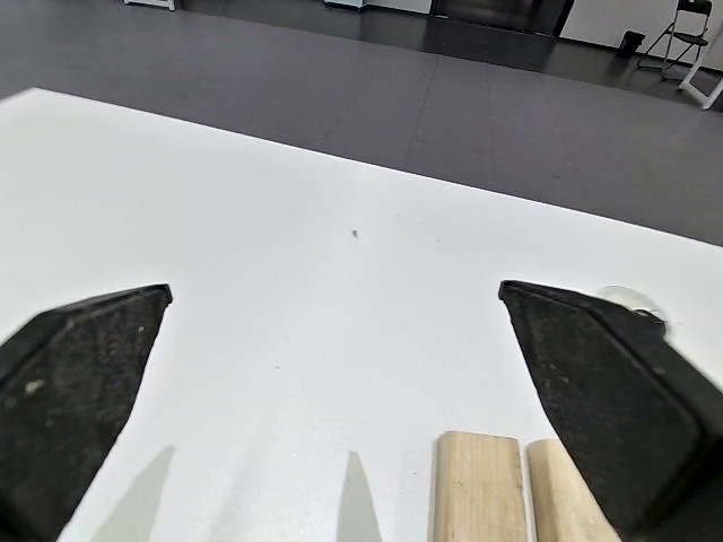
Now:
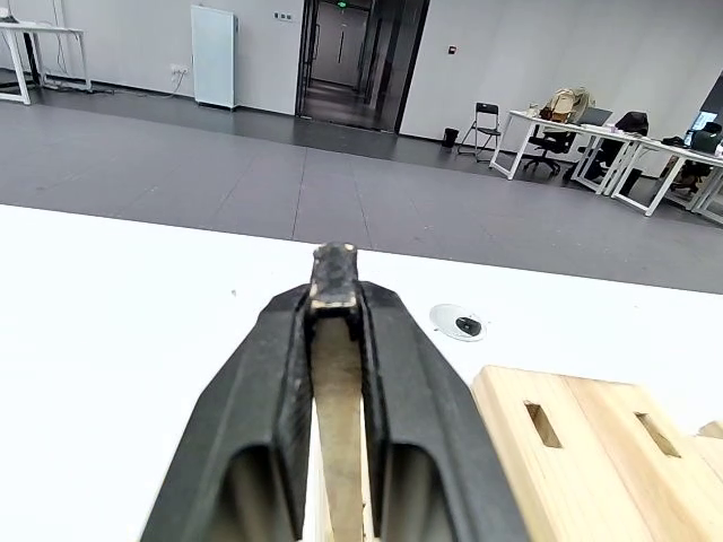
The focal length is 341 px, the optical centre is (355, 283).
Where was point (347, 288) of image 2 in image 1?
moved
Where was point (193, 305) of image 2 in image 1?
[307, 244]
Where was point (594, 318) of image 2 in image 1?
out of view
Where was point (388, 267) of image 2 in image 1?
[538, 222]
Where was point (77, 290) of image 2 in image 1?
[199, 213]
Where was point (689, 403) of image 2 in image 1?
out of view
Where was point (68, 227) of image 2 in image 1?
[195, 141]
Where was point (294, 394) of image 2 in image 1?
on the gripper
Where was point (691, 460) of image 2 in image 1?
out of view
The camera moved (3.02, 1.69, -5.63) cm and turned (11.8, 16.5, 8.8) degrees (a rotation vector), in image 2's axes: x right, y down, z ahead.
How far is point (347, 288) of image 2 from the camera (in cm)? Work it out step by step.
Same point in image 1: it moved, so can't triangulate
Depth by eye ≈ 8.0 cm
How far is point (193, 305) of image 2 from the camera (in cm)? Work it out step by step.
Same point in image 1: (307, 244)
Lens distortion: small
Without the rotation = (307, 244) rotated by (-11.8, -16.5, -8.8) degrees = (199, 331)
Parallax in y = 331 - 305 = 26 px
Pixels from centre = 331 - 283 = 48 px
Depth = (focal length × move down - pixels from centre × move ahead) / parallax = (341 × 1.69 - 48 × (-5.63)) / 26 = (576.29 - (-270.24)) / 26 = 846.53 / 26 = 32.6 cm
